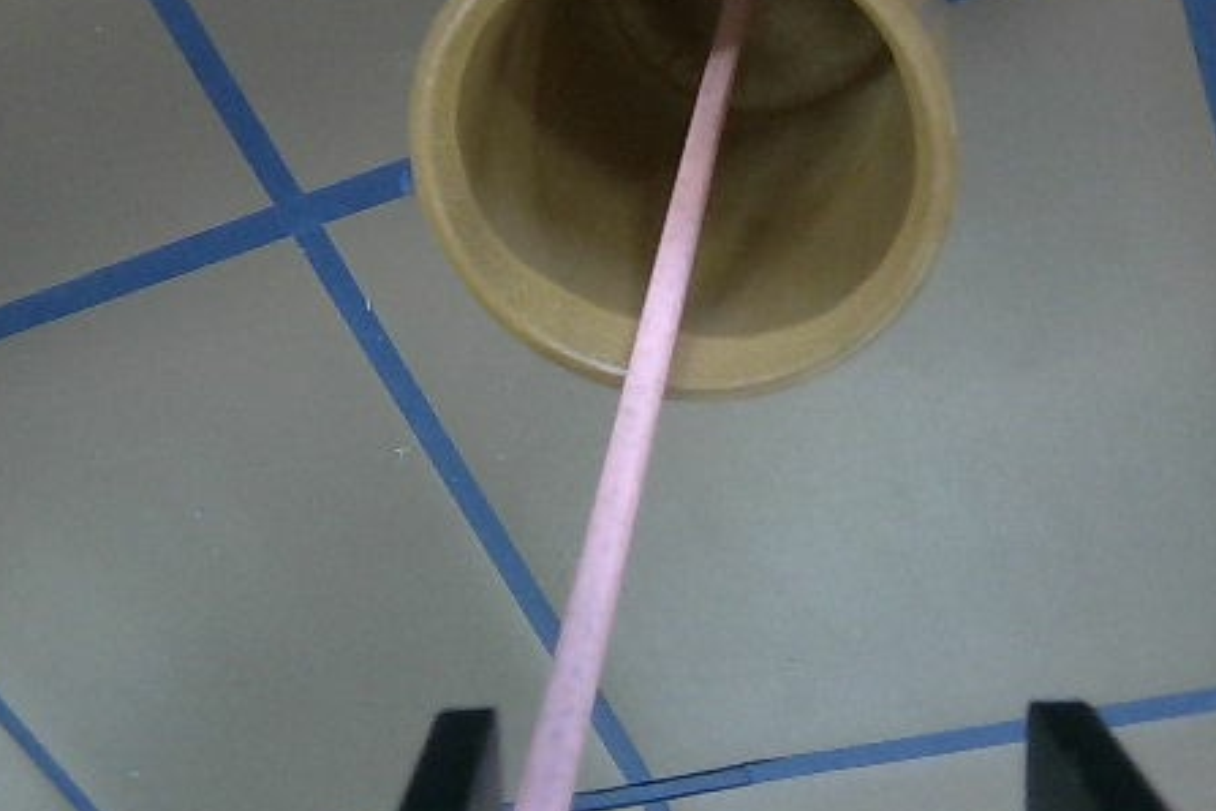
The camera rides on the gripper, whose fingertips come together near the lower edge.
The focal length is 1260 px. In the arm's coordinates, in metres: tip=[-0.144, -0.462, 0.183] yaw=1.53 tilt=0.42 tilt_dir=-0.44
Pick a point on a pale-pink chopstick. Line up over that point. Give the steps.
Pale-pink chopstick: at (561, 730)
Spot straight below the gripper: (834, 209)
Error right in the picture ≈ -0.027 m
Error up in the picture ≈ -0.001 m
Picture right, in the arm's axes = (cos(yaw), sin(yaw)) = (cos(1.53), sin(1.53)) = (0.041, 0.999)
Picture up, in the arm's axes = (-sin(yaw), cos(yaw)) = (-0.999, 0.041)
Move = error right × picture right + error up × picture up = -0.027 × (0.041, 0.999) + (-0.001) × (-0.999, 0.041) = (0.000, -0.027) m
Target = tip + move = (-0.144, -0.462) + (0.000, -0.027) = (-0.144, -0.489) m
Distance to move = √(0.000² + (-0.027)²) = 0.027 m
Lined up to begin with (within 0.02 m)? 0.027 ≥ 0.02, so no
